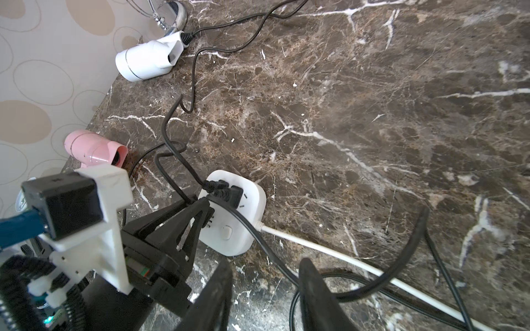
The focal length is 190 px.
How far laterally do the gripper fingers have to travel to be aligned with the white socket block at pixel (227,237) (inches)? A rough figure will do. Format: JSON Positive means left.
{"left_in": 2}
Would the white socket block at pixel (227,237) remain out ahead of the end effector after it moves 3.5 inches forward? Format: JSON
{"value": true}
